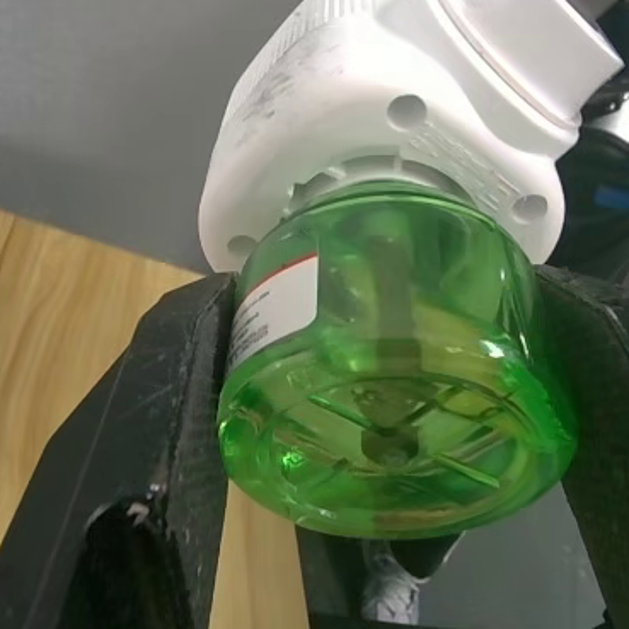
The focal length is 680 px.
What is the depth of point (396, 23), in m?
0.101
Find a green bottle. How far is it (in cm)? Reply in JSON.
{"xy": [394, 406], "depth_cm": 7.4}
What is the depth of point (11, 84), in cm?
68.4
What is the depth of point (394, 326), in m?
0.071
